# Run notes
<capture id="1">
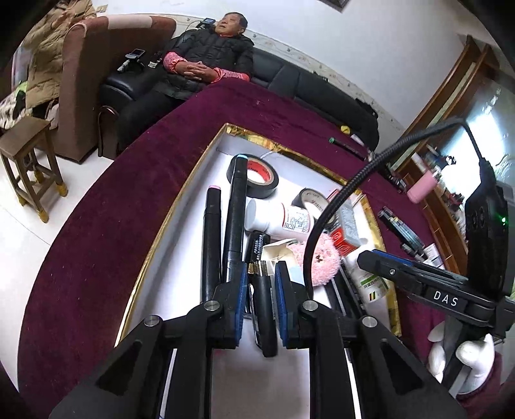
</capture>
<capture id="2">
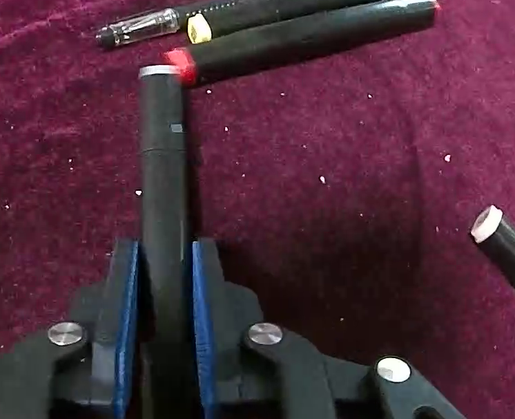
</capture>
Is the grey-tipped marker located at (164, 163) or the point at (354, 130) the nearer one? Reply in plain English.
Between the grey-tipped marker located at (164, 163) and the point at (354, 130), the one that comes first in depth is the grey-tipped marker located at (164, 163).
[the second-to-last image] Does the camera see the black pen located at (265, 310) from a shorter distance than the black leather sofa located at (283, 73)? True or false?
True.
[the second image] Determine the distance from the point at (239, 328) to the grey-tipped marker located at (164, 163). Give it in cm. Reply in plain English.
The distance from the point at (239, 328) to the grey-tipped marker located at (164, 163) is 6.5 cm.
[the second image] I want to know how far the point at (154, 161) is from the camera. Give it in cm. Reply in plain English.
The camera is separated from the point at (154, 161) by 13.0 cm.
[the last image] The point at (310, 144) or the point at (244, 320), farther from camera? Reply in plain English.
Between the point at (310, 144) and the point at (244, 320), the one lying at greater depth is the point at (310, 144).
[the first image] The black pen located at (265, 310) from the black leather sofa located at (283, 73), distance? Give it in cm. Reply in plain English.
The actual distance between the black pen located at (265, 310) and the black leather sofa located at (283, 73) is close to 145.5 cm.
